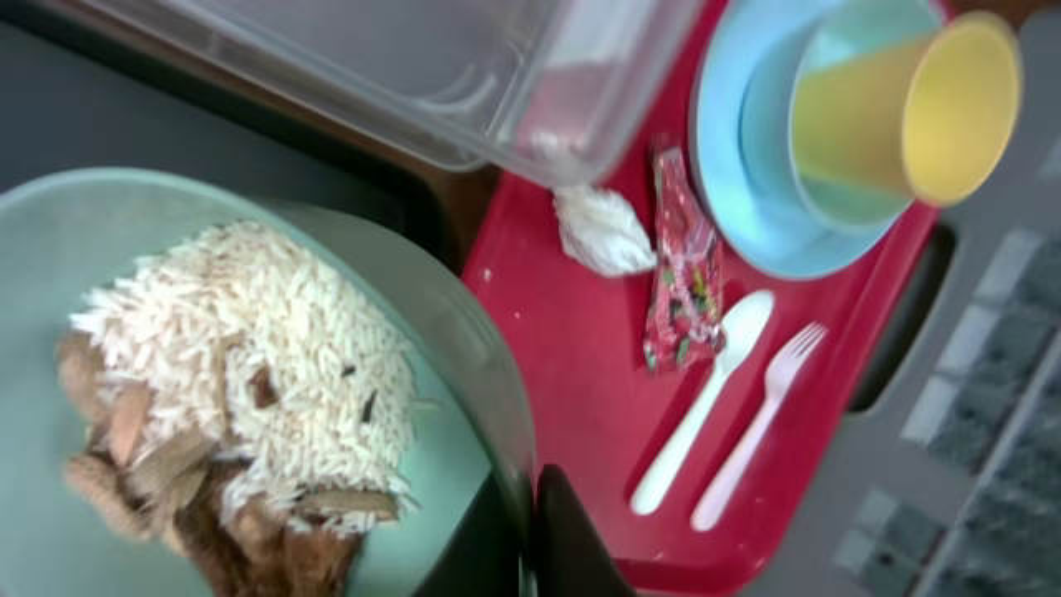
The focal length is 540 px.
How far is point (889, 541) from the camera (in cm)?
34.1
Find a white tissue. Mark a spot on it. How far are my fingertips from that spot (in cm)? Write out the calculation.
Where the fingertips would meet: pixel (526, 491), depth: about 9.5 cm
White tissue: pixel (602, 232), depth: about 26.0 cm
Forward = object depth - fingertip depth = 26.0 - 9.5 = 16.5 cm
Right of the fingertips: about 3.5 cm
Down from the fingertips: about -6.6 cm
Distance = sqrt(forward^2 + right^2 + down^2) = sqrt(16.5^2 + 3.5^2 + (-6.6)^2) = 18.1 cm
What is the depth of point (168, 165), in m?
0.21
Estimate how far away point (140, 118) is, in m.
0.20
